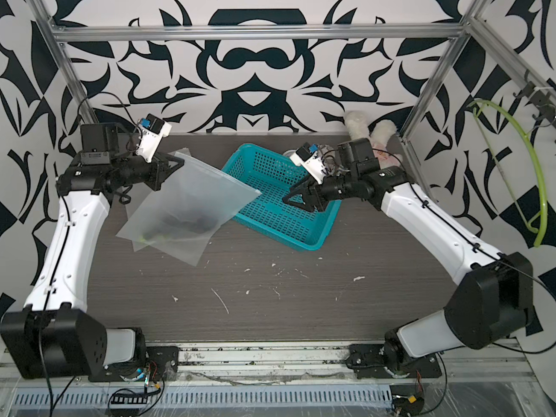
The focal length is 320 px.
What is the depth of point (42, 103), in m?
0.921
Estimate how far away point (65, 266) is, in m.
0.434
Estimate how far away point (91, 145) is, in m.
0.573
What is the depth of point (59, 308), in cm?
40.0
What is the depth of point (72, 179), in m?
0.523
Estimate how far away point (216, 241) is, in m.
0.956
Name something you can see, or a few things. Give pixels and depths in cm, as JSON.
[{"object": "green tube hoop", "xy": [484, 103], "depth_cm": 84.8}]
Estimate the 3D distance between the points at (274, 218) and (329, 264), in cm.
20.6
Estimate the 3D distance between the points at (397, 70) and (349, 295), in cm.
73.1
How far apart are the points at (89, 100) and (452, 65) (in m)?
1.199
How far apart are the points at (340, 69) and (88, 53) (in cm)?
80.2
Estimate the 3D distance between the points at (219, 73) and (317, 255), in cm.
64.8
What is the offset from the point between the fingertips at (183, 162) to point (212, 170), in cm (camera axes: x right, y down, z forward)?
6.5, 1.8, 3.3
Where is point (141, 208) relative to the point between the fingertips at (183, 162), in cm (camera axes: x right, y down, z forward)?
-11.9, 11.5, 7.7
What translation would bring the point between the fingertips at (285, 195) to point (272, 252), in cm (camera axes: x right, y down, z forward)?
-1.7, 17.6, 14.2
